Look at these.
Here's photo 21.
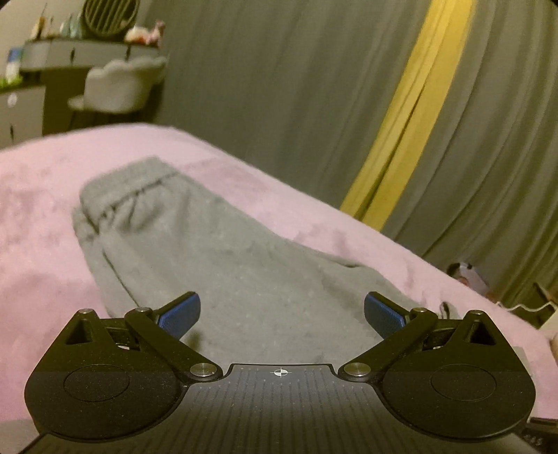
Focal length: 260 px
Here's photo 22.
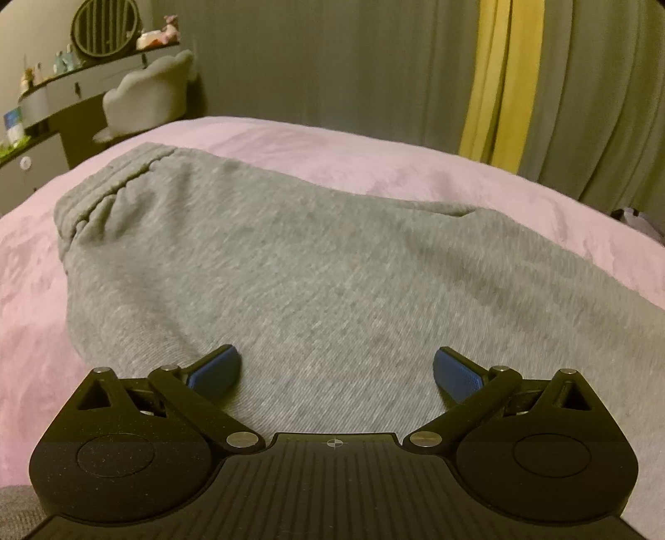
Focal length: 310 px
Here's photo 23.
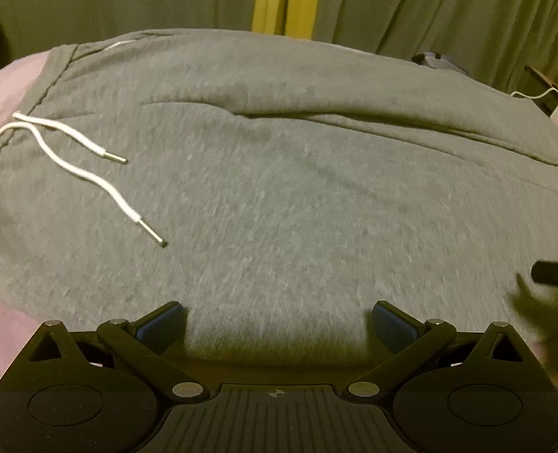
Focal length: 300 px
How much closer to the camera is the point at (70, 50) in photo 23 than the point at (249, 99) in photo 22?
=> 856 mm
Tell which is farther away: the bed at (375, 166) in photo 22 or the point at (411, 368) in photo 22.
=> the bed at (375, 166) in photo 22
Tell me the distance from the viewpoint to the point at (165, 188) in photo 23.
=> approx. 204 mm
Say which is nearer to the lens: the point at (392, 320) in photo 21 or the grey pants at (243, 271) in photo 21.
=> the point at (392, 320) in photo 21
